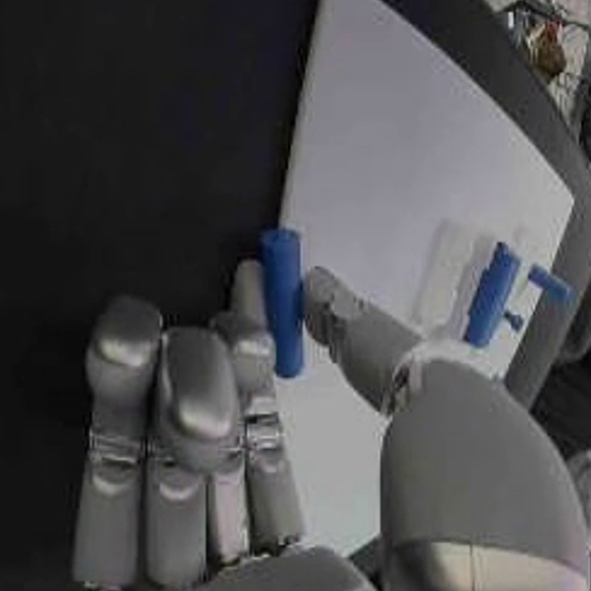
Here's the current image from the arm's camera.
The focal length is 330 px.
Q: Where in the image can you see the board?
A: <400, 144>
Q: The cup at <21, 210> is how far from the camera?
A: not in this picture
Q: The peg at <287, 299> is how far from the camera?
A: 13.3 centimetres
